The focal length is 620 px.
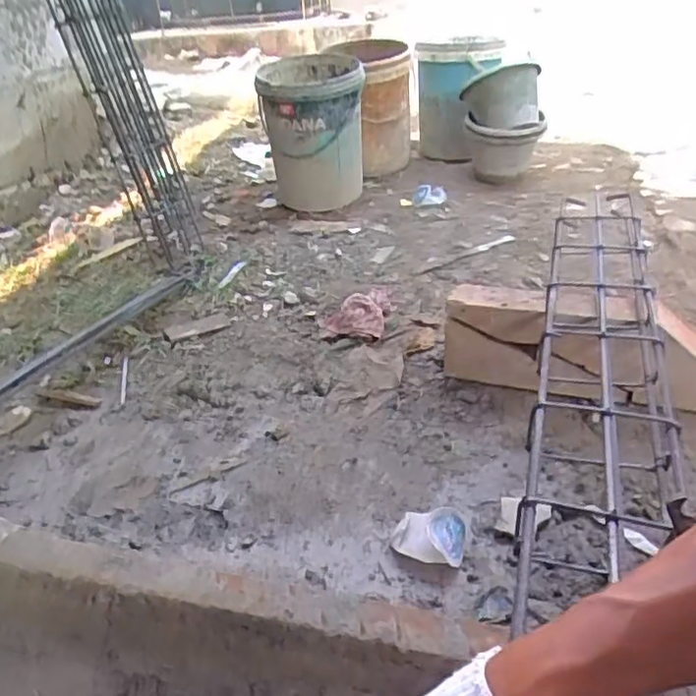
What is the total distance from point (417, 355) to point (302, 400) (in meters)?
0.23

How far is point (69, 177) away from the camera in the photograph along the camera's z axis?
6.236 feet

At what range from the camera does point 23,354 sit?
3.848 feet

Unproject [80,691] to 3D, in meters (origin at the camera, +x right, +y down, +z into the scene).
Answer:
(-0.290, 0.373, 0.672)

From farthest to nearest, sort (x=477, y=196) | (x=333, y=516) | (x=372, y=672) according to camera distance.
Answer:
(x=477, y=196) → (x=333, y=516) → (x=372, y=672)

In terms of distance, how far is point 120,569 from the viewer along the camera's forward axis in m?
0.63

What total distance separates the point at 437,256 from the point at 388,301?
0.27 metres

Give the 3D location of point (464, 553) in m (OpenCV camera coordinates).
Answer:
(0.147, 0.260, 0.782)

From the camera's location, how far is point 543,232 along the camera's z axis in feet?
4.87

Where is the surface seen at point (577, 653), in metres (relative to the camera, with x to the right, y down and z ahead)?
(0.104, 0.138, 0.281)

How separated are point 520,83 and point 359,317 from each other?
959 millimetres

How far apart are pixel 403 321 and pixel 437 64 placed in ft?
3.06

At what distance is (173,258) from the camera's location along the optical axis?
4.816ft

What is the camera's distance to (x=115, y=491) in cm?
88.7

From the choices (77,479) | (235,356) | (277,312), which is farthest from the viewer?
(277,312)

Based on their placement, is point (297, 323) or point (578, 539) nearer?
point (578, 539)

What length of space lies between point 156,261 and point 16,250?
0.44m

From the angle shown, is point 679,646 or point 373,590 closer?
point 679,646

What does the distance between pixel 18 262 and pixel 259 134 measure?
0.91 m

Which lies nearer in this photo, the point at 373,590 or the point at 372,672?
the point at 372,672

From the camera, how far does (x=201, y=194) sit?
5.957ft

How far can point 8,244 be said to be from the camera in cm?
165.3

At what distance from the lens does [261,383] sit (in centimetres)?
108.0
